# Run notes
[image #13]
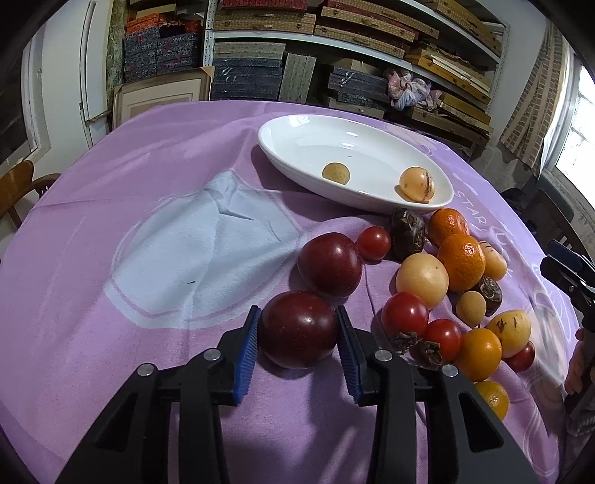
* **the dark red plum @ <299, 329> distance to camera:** 10 cm.
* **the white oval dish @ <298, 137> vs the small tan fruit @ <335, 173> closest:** The small tan fruit.
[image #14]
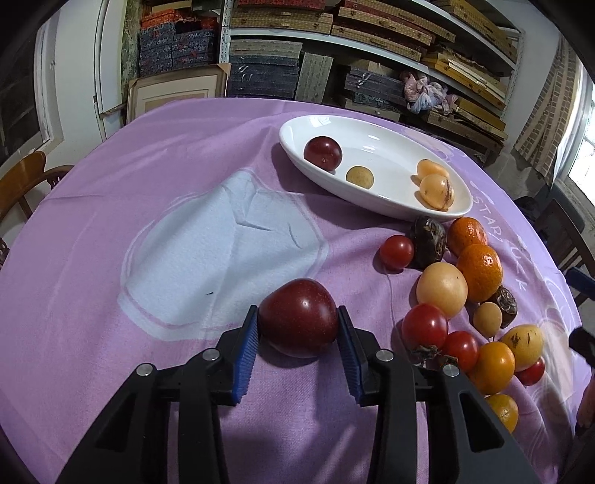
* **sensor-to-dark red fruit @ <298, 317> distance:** 10 cm.
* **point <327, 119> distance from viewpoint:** 31 cm.
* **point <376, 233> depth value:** 18 cm.
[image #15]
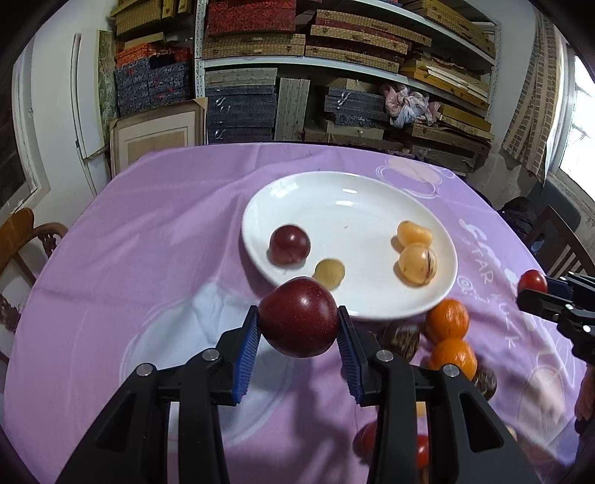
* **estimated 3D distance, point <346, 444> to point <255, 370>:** 9 cm.
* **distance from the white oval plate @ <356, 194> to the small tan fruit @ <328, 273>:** 19 cm.
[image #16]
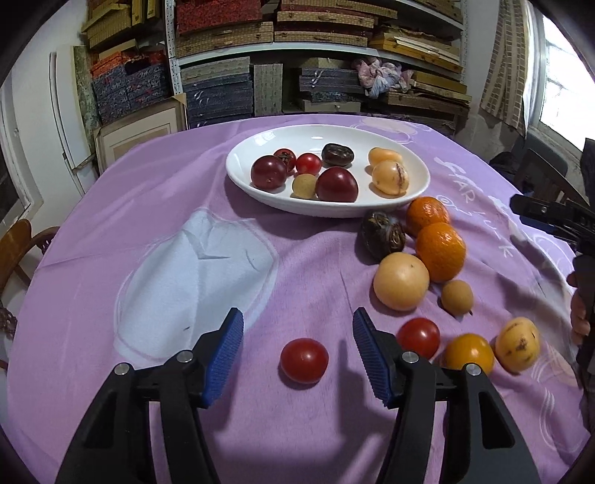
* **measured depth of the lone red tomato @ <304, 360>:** 11 cm.
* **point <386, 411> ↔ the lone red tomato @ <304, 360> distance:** 6 cm.
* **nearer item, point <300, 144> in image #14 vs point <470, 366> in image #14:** Point <470, 366> in image #14.
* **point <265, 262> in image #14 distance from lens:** 16 cm.
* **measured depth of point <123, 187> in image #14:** 20 cm.
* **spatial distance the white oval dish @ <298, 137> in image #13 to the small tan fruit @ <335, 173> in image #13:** 13 cm.
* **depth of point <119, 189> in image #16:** 31 cm.
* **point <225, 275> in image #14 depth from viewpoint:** 14 cm.
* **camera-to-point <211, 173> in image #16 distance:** 30 cm.
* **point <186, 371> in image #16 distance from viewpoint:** 7 cm.
